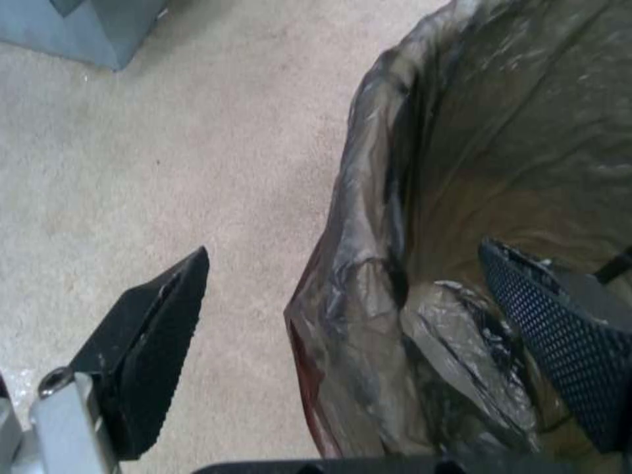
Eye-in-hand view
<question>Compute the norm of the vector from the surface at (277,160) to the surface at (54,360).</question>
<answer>Estimated: 30.6 cm.</answer>
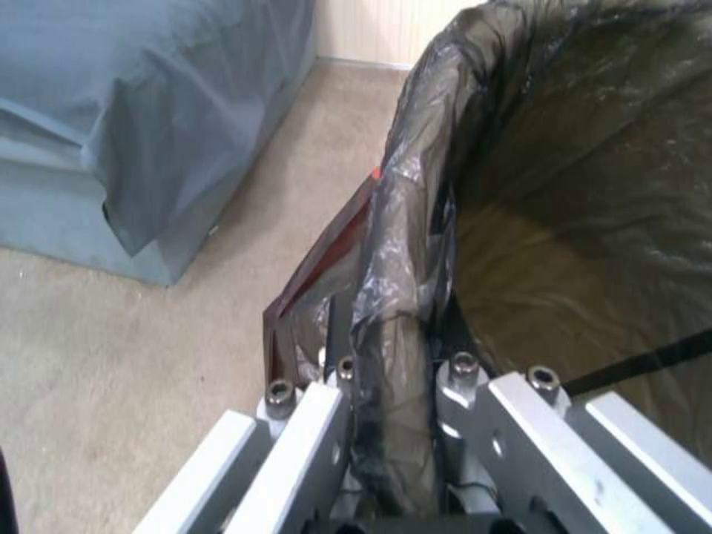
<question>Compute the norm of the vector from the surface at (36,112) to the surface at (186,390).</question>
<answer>Estimated: 29.6 cm.</answer>
